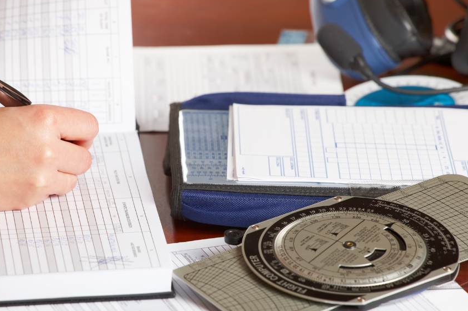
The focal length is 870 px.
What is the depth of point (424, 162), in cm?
57.5
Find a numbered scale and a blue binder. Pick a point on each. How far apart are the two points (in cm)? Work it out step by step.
Numbered scale: pixel (351, 252), depth ~ 47.9 cm
Blue binder: pixel (247, 196), depth ~ 54.3 cm
Offset in the image plane ~ 6.2 cm
Depth offset = 54.3 - 47.9 = 6.4 cm
Distance = sqrt(offset in the image plane**2 + depth offset**2) = sqrt(6.2**2 + 6.4**2) = 8.9 cm
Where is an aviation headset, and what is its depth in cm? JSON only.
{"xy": [404, 26], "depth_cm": 70.8}
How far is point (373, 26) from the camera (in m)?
0.718
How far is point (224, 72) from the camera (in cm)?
76.9
